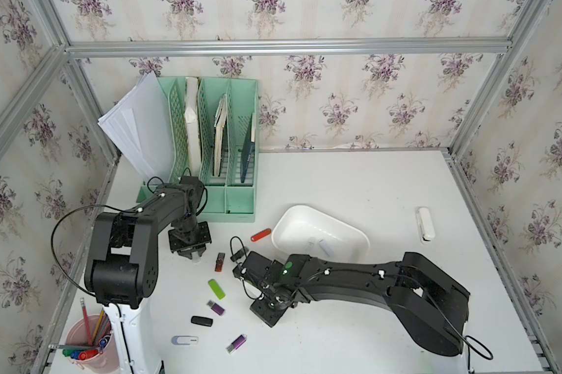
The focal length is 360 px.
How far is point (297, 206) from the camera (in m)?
1.005
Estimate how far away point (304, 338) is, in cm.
84.0
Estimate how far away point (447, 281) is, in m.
0.521
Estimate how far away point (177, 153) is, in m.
1.102
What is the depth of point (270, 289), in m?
0.725
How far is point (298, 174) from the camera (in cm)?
117.5
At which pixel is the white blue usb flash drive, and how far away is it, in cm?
(325, 245), 99.4 cm
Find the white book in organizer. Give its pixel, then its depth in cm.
(192, 140), 100.0 cm
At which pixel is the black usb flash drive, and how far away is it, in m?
(207, 322), 0.862 m
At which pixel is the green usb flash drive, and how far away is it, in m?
(217, 290), 0.912 m
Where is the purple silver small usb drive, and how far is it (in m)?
(217, 308), 0.885 m
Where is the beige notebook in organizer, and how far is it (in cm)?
(218, 140), 103.2 cm
